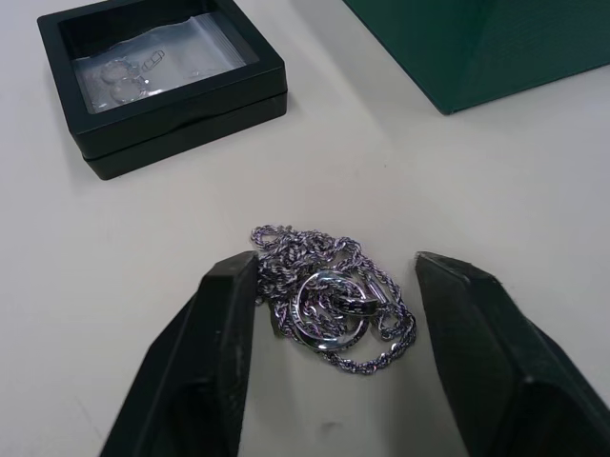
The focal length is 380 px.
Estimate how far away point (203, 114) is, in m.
0.12
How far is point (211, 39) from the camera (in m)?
0.15
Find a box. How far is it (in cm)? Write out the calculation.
Position in the image: (121, 137)
Endpoints: (61, 101), (266, 41)
Size in pixels = √((266 - 61)² + (101 - 41)²) = 214 px
True size ≈ 6.8 cm
Distance from the camera = focal length · true size / size in pixels = 380 · 6.8 / 214 = 12.1 cm
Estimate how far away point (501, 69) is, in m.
0.12
